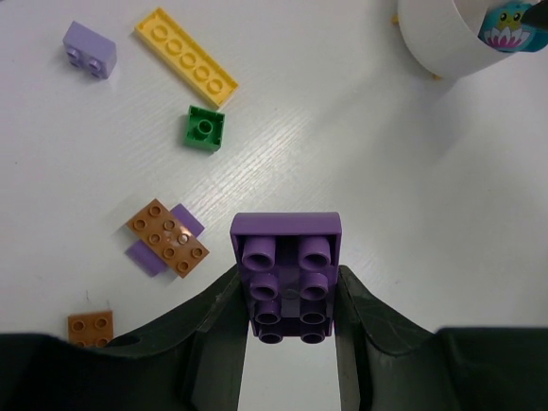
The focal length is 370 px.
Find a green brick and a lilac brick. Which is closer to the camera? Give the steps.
Green brick: pixel (204, 125), depth ~ 33.4 cm
Lilac brick: pixel (286, 250), depth ~ 11.3 cm
Comparison: 11.3 < 33.4
Closer: lilac brick
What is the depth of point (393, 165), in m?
0.438
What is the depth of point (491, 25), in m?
0.391
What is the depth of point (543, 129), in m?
0.566
